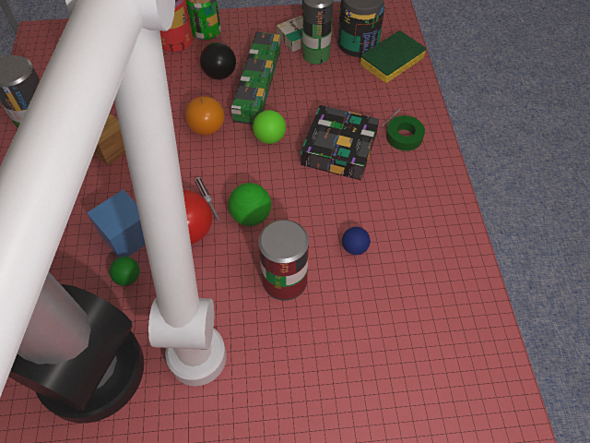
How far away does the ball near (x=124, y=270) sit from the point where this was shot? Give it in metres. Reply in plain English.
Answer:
0.796m or so.
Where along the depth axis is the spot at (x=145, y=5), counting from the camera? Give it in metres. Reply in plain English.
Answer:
Depth: 0.392m.
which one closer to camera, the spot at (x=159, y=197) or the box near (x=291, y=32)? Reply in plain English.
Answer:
The closer one is the spot at (x=159, y=197).
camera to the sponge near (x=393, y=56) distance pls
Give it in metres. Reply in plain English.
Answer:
Close to 1.057m.
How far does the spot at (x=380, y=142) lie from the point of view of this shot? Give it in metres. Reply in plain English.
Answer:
I'd say 0.976m.
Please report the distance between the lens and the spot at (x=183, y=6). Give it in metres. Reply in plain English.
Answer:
1.034m from the camera.
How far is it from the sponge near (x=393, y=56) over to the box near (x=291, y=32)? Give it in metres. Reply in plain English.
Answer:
Looks like 0.204m.
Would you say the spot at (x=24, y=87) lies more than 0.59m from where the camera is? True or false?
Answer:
true
